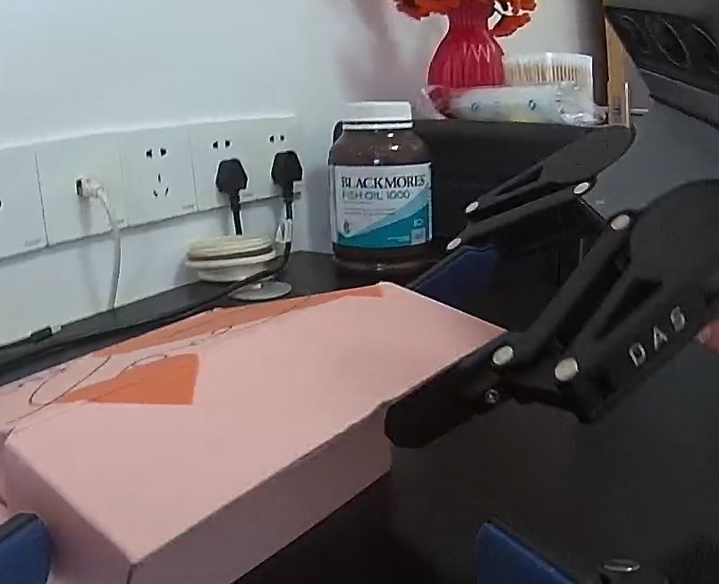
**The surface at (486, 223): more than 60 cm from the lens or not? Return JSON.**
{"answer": false}

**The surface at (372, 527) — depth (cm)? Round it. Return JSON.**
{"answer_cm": 26}

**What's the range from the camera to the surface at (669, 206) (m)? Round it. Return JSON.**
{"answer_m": 0.21}

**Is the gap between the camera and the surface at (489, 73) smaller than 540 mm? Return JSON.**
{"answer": false}

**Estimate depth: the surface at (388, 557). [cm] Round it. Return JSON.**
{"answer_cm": 24}

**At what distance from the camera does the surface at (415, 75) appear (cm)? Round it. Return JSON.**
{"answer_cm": 97}

